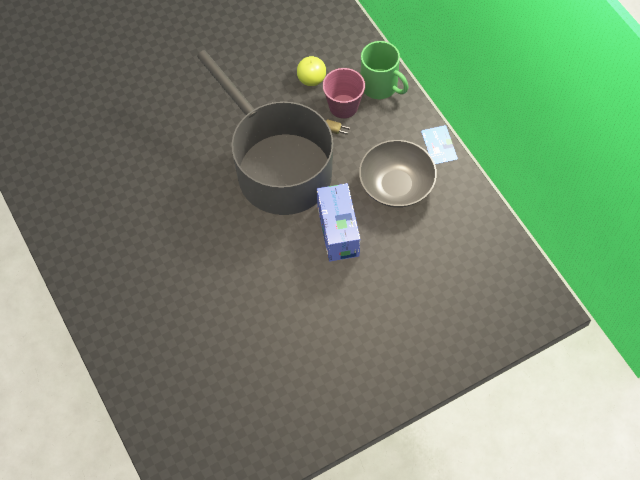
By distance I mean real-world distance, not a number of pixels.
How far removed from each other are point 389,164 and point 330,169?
0.14 meters

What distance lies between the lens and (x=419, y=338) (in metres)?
2.04

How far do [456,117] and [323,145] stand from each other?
949mm

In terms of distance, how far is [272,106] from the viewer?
216.1 centimetres

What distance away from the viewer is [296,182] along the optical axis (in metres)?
2.20

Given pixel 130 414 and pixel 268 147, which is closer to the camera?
pixel 130 414

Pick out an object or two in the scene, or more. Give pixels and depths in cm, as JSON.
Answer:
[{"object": "box", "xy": [338, 222], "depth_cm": 207.3}, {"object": "cup", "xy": [343, 91], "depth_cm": 228.8}]

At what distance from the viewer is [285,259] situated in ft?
6.95

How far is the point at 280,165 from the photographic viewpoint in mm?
2216

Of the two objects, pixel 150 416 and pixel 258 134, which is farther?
pixel 258 134

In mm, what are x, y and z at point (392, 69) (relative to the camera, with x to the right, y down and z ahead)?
(149, -351, 2214)

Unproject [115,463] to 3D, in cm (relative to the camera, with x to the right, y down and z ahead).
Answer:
(-51.0, 55.7, 267.7)

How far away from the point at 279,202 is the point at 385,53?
1.373 feet

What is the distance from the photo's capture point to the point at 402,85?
2310 mm

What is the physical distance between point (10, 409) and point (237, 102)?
1.12 meters

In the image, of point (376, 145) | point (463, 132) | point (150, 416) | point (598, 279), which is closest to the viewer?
point (150, 416)

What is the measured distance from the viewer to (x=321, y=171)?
81.89 inches

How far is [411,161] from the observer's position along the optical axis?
2204mm
